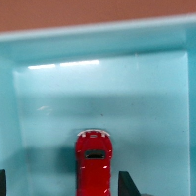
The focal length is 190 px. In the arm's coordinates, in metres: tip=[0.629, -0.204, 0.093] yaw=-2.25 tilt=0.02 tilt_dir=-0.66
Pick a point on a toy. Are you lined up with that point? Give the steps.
Toy: pixel (93, 180)
Spot straight below the gripper: (67, 145)
Error right in the image ≈ 0.029 m
Error up in the image ≈ -0.025 m
Image right, in the arm's axes = (cos(yaw), sin(yaw)) = (cos(-2.25), sin(-2.25)) = (-0.628, -0.778)
Image up, in the arm's axes = (-sin(yaw), cos(yaw)) = (0.778, -0.628)
Move = error right × image right + error up × image up = 0.029 × (-0.628, -0.778) + (-0.025) × (0.778, -0.628) = (-0.038, -0.007) m
Target = tip + move = (0.629, -0.204) + (-0.038, -0.007) = (0.591, -0.211) m
Length of the move = √((-0.038)² + (-0.007)²) = 0.039 m
Lined up (within 0.02 m)? 0.039 ≥ 0.02, so no
